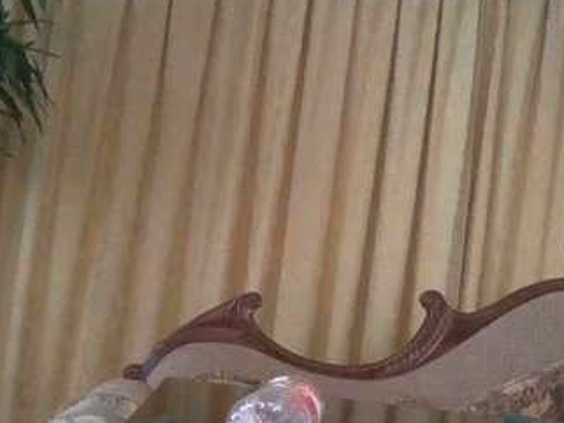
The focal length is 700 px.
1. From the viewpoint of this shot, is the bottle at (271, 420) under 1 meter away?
yes
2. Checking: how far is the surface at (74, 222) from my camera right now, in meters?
2.596 meters
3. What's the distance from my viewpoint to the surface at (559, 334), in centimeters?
205.1 centimeters
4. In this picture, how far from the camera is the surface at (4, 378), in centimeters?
249.5 centimeters
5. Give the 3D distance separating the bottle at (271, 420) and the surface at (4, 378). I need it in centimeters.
223.3 centimeters
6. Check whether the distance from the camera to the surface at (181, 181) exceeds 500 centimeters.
no
